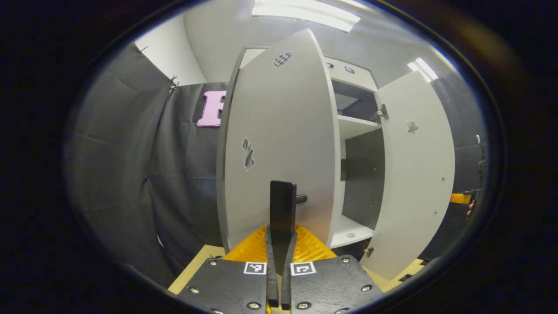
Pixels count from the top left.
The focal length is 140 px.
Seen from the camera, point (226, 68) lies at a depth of 88.4 centimeters.
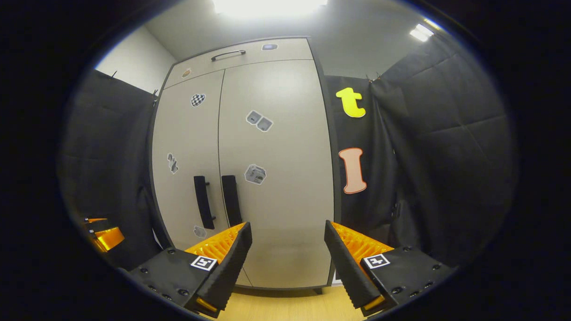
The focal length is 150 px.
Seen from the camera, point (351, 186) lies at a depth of 85.8 centimeters.
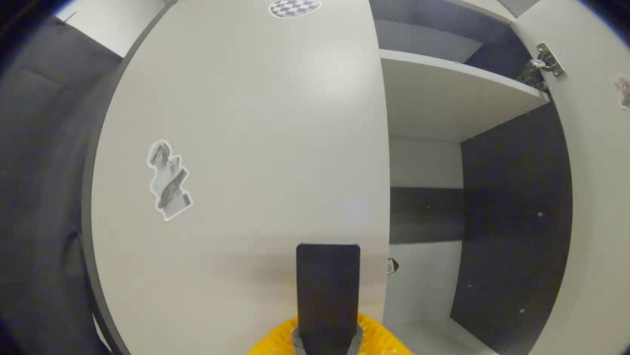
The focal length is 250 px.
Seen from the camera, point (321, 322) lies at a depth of 9.4 centimeters.
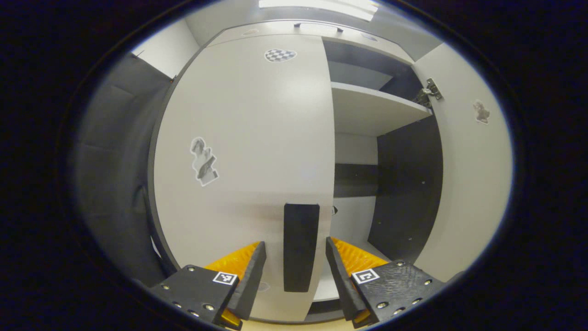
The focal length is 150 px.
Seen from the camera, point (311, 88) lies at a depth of 15.7 centimeters.
